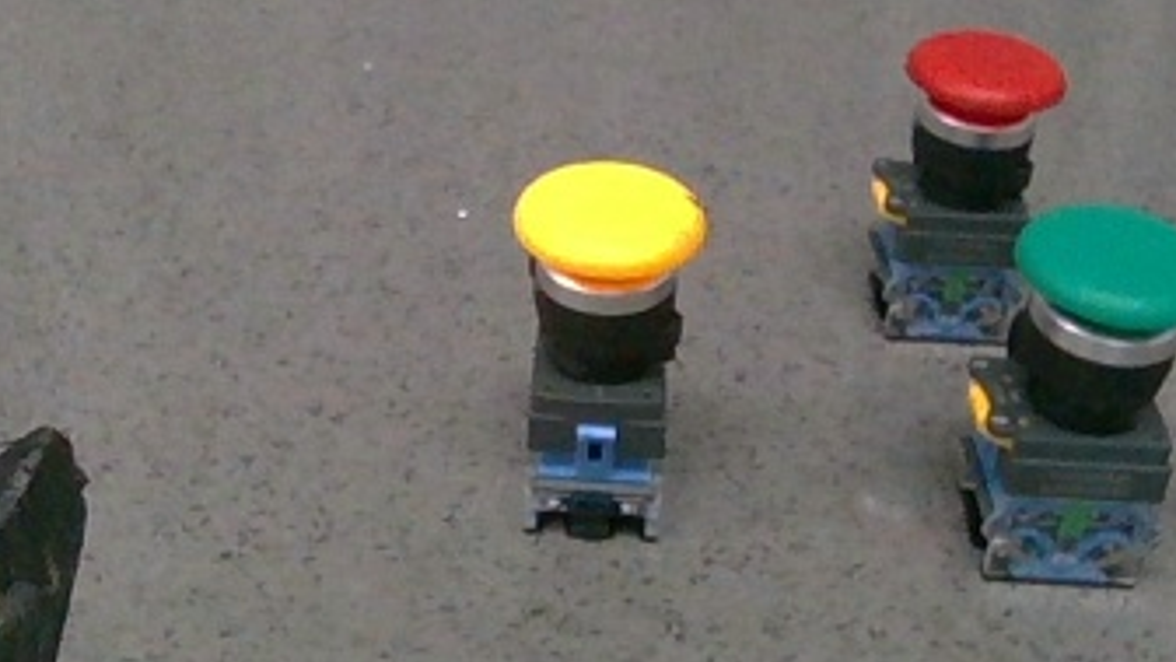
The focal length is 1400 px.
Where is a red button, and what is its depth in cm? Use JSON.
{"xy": [981, 75], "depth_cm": 33.7}
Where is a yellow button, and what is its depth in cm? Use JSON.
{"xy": [600, 222], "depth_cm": 28.1}
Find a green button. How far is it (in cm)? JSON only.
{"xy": [1114, 267], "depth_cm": 26.5}
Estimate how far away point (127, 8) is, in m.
0.552
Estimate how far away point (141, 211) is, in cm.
42.0
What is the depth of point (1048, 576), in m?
0.294
